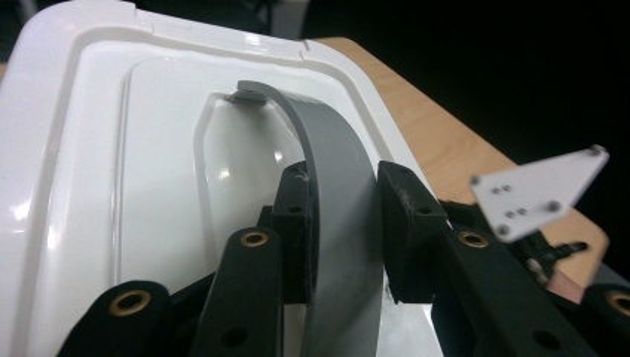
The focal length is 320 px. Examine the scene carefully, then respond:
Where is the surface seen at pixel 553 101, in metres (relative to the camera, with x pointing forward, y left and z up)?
(0.894, -0.666, 0.215)

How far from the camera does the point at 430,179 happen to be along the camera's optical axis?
0.449 m

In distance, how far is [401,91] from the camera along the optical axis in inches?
23.92

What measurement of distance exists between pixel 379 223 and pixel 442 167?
16.61 inches

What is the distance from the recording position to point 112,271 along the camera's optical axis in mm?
108

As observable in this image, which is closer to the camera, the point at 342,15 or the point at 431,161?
the point at 431,161

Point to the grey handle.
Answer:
(335, 194)

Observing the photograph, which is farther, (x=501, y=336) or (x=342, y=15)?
(x=342, y=15)

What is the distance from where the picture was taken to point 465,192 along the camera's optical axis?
451 mm

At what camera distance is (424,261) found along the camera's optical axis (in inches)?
2.92

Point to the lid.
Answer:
[97, 171]

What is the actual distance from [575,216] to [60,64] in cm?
63.0

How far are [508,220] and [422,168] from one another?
0.848 feet

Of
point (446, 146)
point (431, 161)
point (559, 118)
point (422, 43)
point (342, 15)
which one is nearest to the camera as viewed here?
point (431, 161)

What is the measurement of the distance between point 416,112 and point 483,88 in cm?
60.5

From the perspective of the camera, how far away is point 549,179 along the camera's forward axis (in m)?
0.217

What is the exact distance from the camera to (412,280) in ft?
0.249

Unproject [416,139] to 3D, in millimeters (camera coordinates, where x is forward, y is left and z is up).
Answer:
(510, -161, 63)

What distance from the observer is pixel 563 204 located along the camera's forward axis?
0.665 feet
